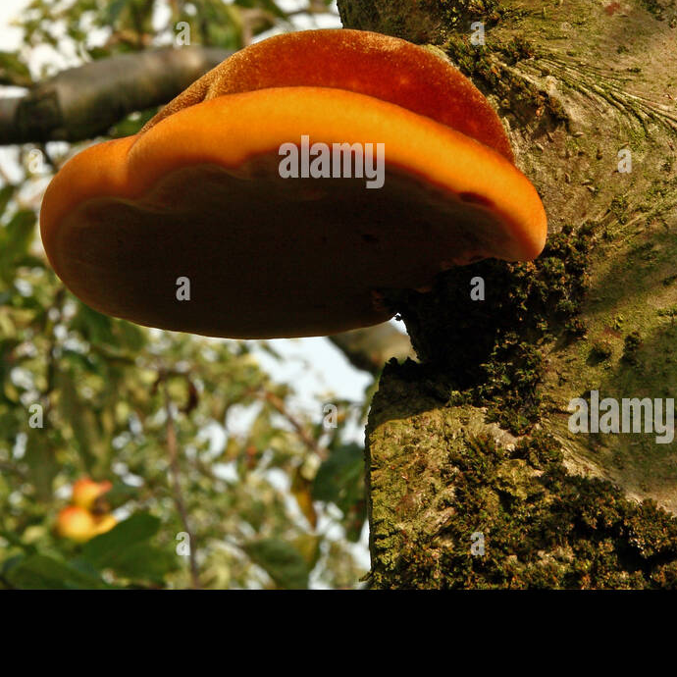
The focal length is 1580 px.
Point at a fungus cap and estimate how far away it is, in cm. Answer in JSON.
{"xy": [273, 224], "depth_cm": 47.6}
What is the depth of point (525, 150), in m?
0.48
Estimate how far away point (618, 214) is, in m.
0.47
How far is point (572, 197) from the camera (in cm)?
47.4
